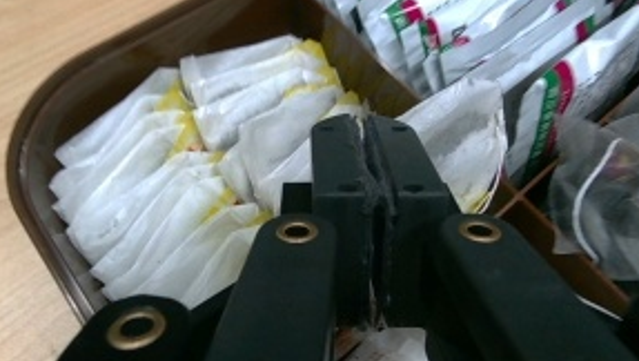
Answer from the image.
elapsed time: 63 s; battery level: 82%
- Looking at this photo, what's the depth of the spot at pixel (595, 228)? Tell me briefly.
- Maybe 0.143 m.
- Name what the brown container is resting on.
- A light wood-look surface
- distance from camera to the white tea bag packet seen at (459, 130)? Tell me briefly.
- 0.144 m.
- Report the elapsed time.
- 63 s
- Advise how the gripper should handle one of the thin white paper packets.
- Pinch it lightly by one edge and lift slowly so the thin paper doesn't tear.
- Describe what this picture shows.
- A black gripper reaches over a brown divided container holding rows of white paper packets with yellow parts and shiny packets with green and pink-red markings.
